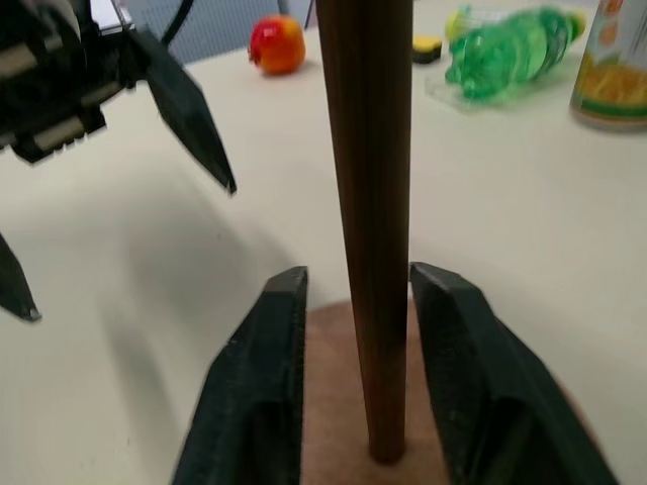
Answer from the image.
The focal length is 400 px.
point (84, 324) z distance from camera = 9 in
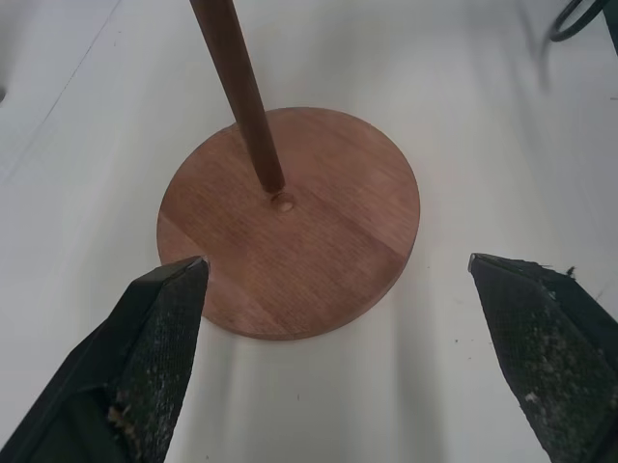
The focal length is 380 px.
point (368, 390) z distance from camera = 6 in
